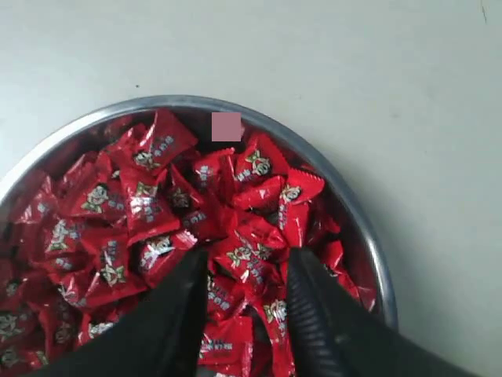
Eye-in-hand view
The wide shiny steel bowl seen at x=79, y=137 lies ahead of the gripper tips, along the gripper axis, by 0.119 metres.
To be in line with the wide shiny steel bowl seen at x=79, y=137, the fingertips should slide 0.097 metres left.
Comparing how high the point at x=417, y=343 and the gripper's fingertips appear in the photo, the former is lower.
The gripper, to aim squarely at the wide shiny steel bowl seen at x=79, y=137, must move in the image up.
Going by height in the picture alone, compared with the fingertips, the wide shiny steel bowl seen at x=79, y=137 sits higher.
